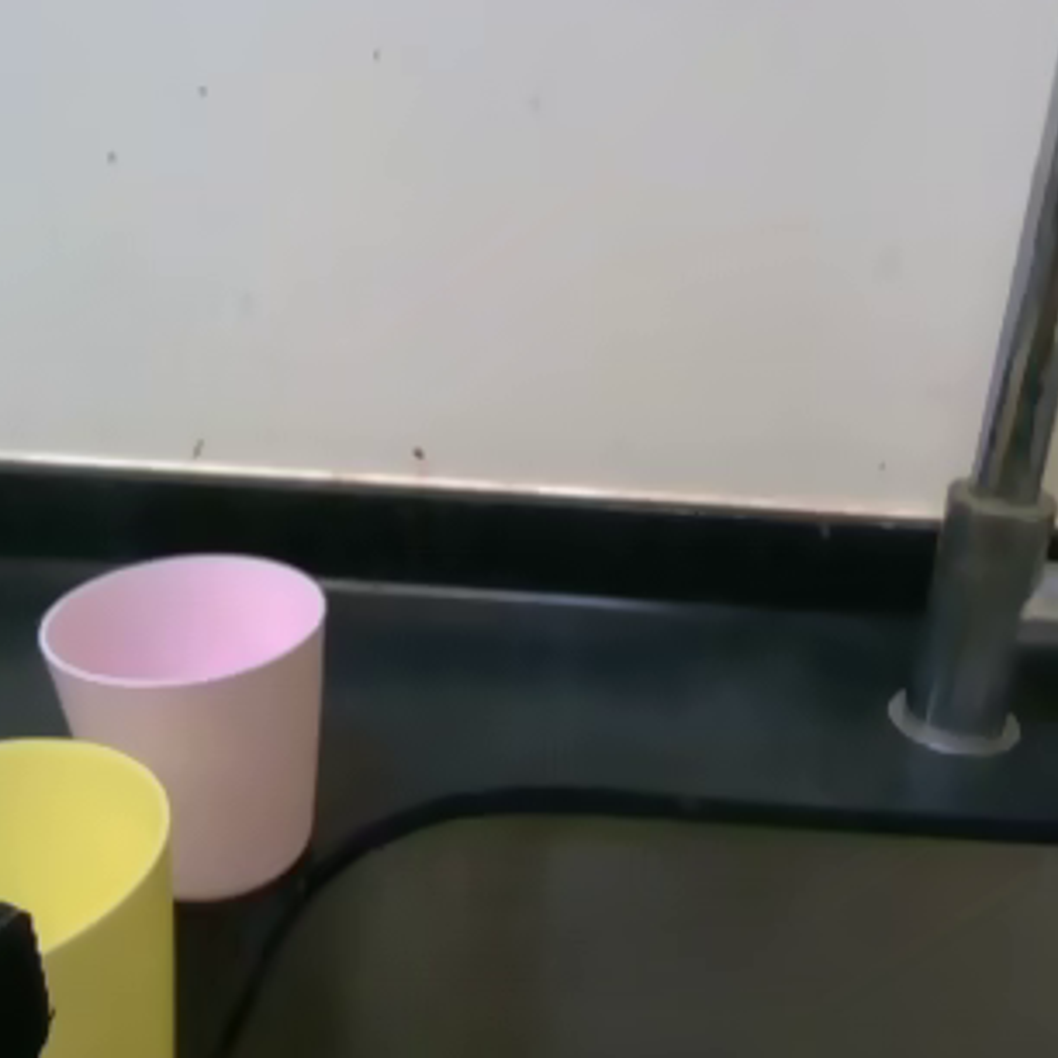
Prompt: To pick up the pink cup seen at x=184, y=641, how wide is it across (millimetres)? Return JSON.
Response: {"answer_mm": 64}

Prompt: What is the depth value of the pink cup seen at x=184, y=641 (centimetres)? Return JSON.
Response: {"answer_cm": 33.9}

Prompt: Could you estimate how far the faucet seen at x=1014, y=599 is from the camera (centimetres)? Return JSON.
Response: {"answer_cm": 39.4}

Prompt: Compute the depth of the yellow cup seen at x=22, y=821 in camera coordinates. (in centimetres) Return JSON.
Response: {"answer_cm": 26.4}

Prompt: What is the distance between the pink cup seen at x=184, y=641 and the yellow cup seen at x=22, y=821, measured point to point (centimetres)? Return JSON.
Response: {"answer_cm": 8.6}

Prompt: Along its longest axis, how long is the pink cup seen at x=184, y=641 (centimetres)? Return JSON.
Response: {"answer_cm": 9.9}

